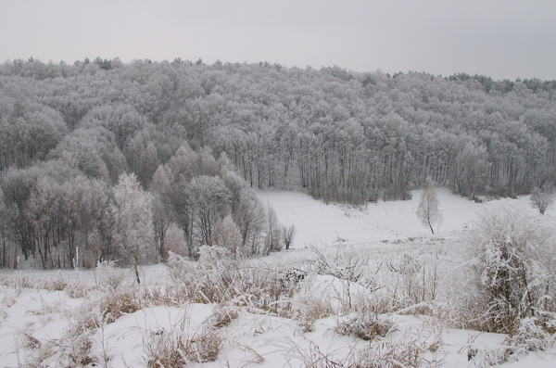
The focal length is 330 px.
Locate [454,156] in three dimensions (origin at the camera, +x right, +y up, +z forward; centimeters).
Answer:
(3805, 599, 7212)

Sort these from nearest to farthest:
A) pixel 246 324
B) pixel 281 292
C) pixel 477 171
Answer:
1. pixel 246 324
2. pixel 281 292
3. pixel 477 171

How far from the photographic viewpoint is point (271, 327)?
3314 millimetres

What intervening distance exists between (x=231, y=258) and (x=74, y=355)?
10.3 ft

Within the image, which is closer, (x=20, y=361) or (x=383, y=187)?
(x=20, y=361)

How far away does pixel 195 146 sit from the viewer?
65.4 m

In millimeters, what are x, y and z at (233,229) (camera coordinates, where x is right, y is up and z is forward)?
(-4080, -4209, 31016)

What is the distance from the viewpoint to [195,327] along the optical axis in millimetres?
3355

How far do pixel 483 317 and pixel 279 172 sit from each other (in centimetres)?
6328

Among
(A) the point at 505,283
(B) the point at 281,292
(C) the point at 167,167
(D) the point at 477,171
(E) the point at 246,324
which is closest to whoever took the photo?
(E) the point at 246,324

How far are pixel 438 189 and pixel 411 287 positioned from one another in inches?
2804

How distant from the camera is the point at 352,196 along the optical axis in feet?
189

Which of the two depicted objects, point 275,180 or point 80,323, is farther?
point 275,180

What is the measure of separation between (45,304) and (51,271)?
100ft

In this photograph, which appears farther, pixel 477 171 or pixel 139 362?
pixel 477 171

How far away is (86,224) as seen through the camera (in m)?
32.9

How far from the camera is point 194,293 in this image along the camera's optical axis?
15.3 ft

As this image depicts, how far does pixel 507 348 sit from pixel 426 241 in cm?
3160

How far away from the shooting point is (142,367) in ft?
9.19

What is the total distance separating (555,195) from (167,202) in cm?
7170

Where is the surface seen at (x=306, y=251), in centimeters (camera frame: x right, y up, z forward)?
(272, -651, 3219)

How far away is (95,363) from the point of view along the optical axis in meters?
2.97

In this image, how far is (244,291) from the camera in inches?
190
